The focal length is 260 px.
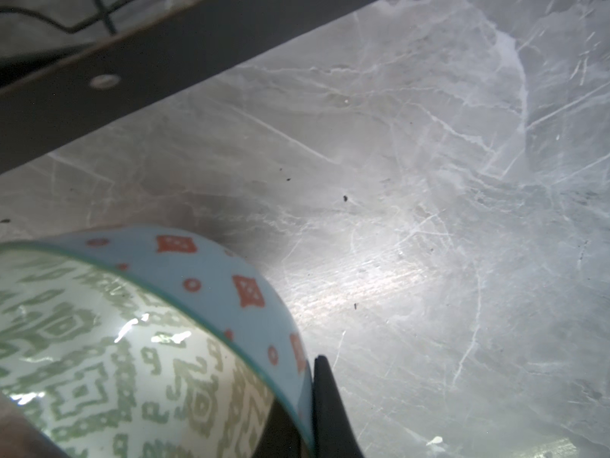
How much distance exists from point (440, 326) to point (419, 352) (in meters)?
0.024

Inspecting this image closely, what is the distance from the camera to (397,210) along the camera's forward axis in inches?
6.23

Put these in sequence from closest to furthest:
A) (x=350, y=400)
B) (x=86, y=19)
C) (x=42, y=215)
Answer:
1. (x=86, y=19)
2. (x=42, y=215)
3. (x=350, y=400)

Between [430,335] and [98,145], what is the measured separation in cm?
23.8

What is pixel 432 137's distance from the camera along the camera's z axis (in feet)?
0.485

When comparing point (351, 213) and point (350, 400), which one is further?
point (350, 400)

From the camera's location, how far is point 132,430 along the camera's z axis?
0.114 metres

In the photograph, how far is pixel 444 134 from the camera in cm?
14.7

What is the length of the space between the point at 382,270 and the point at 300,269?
54 millimetres

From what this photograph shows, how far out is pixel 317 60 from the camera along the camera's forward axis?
0.135 meters

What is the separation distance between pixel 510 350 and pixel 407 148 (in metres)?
0.163

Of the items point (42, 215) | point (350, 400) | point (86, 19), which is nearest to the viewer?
point (86, 19)

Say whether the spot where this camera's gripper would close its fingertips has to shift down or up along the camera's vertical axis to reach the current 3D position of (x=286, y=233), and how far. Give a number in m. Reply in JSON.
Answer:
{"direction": "up", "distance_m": 0.047}

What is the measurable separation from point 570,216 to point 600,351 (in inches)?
4.36

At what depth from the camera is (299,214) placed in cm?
15.7

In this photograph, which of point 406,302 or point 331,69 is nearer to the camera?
point 331,69

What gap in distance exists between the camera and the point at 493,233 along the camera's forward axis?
0.165 m

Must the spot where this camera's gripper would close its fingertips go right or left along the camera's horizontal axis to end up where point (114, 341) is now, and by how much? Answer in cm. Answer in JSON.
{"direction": "left", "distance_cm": 8.2}

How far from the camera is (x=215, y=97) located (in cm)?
13.8

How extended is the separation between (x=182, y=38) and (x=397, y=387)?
230mm

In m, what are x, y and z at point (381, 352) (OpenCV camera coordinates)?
(0.055, 0.083, 0.186)

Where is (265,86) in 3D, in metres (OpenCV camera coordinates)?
(-0.022, -0.072, 0.137)

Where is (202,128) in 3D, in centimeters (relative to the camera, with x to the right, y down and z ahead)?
(-5.7, -5.2, 14.2)

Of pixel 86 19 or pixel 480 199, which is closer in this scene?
pixel 86 19

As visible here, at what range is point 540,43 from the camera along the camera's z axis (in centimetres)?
13.7

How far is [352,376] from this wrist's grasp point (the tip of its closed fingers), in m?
0.114

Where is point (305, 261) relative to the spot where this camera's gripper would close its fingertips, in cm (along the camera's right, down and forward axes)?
(0.1, -3.0, 7.0)
